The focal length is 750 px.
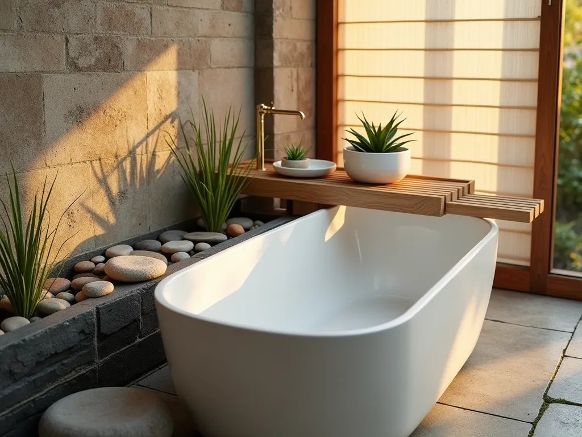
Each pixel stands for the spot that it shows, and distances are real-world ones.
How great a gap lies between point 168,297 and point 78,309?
36 cm

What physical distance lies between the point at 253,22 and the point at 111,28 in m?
1.12

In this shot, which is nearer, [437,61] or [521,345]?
[521,345]

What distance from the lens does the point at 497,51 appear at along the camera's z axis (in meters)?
4.05

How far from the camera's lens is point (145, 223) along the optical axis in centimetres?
362

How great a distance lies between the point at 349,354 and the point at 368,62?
265 centimetres

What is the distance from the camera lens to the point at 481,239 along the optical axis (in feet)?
11.4

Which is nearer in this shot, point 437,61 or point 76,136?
point 76,136

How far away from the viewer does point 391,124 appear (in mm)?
3682

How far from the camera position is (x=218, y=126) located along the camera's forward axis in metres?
4.02

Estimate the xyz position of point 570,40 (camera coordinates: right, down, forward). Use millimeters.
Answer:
(2862, -1816, 7637)

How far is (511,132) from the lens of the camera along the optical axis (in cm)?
409

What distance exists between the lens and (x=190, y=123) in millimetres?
3820

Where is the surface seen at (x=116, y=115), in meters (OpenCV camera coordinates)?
(-0.78, -0.46, 3.36)

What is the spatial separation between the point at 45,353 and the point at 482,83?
9.04 feet

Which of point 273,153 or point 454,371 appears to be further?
point 273,153

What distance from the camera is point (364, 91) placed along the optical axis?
4469 mm

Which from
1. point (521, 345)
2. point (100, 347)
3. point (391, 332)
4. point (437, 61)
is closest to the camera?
point (391, 332)

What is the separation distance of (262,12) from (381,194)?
132 centimetres

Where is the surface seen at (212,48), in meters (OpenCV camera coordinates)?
(-0.41, -0.89, 3.89)

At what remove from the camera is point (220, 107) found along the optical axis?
4023mm

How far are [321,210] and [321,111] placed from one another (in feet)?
3.59

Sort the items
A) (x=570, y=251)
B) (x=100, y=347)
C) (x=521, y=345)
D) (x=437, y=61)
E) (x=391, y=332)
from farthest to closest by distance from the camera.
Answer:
1. (x=570, y=251)
2. (x=437, y=61)
3. (x=521, y=345)
4. (x=100, y=347)
5. (x=391, y=332)
